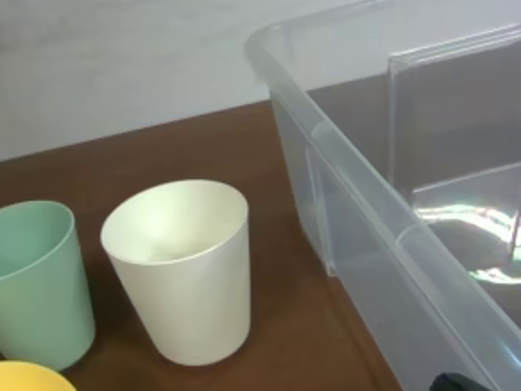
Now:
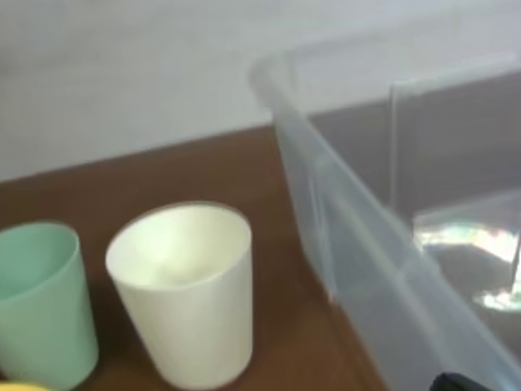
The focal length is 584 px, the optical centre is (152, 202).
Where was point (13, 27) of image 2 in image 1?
[5, 5]
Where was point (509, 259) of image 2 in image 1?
[509, 230]
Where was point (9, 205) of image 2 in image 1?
[5, 185]
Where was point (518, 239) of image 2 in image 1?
[518, 211]
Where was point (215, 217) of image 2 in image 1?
[211, 193]
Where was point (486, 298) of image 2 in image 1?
[483, 270]
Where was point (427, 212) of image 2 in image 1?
[426, 185]
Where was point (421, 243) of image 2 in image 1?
[422, 215]
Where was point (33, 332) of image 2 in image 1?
[28, 309]
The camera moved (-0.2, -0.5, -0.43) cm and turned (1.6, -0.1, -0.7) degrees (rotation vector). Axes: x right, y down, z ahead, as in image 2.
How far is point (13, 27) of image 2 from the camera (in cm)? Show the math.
Match in image 1: (5, 5)
Lens distortion: small
Without the rotation = (5, 5) rotated by (-1.6, 0.1, 0.7) degrees = (10, 21)
Parallax in y = 21 − 27 = -6 px, too small to triangulate
Estimated depth ≈ 57.4 cm
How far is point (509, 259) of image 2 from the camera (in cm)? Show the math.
Match in image 1: (509, 230)
Lens distortion: small
Without the rotation = (509, 230) rotated by (-1.6, 0.1, 0.7) degrees = (511, 251)
Parallax in y = 251 − 259 = -8 px, too small to triangulate
Estimated depth ≈ 36.0 cm
